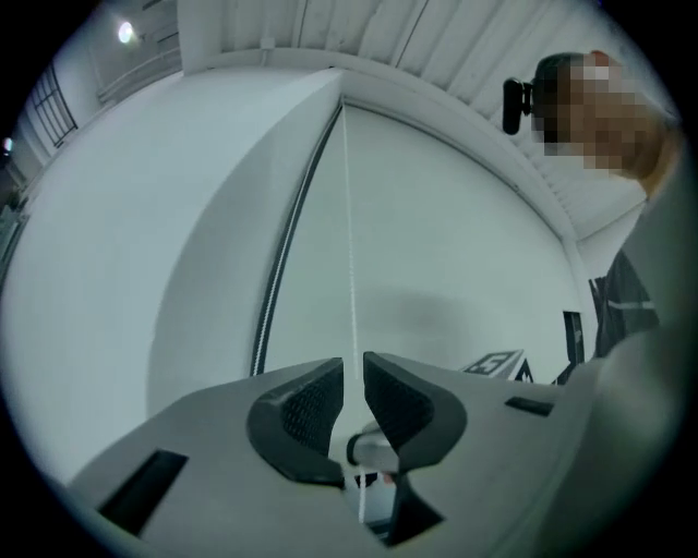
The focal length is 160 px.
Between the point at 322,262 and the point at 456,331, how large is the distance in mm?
347

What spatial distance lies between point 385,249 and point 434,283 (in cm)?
14.7

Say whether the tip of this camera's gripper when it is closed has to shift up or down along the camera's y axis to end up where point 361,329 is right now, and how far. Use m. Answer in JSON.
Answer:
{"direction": "down", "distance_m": 0.043}

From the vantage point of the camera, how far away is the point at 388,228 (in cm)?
40.0

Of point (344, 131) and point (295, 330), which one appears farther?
point (344, 131)

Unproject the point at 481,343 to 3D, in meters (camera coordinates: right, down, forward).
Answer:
(0.342, 0.172, 0.342)

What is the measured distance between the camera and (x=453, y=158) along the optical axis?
0.739 m

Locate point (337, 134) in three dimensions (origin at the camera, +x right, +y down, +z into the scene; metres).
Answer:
(-0.047, -0.575, 0.533)

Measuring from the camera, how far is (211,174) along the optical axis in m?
0.107

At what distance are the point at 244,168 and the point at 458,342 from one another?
493mm

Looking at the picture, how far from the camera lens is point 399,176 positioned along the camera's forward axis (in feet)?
1.655

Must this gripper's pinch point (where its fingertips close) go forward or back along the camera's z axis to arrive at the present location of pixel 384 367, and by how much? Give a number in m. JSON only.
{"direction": "back", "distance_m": 0.030}

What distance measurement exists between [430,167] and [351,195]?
475 mm

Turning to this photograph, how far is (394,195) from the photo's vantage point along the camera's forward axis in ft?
1.491

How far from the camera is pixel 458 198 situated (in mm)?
554

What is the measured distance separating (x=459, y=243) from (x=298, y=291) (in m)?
0.481

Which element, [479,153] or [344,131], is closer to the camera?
[344,131]

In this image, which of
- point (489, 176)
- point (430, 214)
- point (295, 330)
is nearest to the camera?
point (295, 330)

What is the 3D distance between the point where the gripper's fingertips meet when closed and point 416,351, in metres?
0.249

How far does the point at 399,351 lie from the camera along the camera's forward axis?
0.295 meters

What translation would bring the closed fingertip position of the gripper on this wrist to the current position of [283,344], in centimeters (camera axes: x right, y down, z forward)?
(-12.1, 6.1, 14.7)

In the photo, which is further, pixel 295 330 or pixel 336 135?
pixel 336 135

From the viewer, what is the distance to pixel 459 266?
1.356ft

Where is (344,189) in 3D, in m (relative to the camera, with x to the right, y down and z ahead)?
(-0.015, -0.244, 0.416)

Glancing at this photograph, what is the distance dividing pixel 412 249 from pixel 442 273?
0.326 ft

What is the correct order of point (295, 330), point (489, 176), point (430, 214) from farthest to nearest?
point (489, 176) > point (430, 214) > point (295, 330)

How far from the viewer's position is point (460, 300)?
0.372m
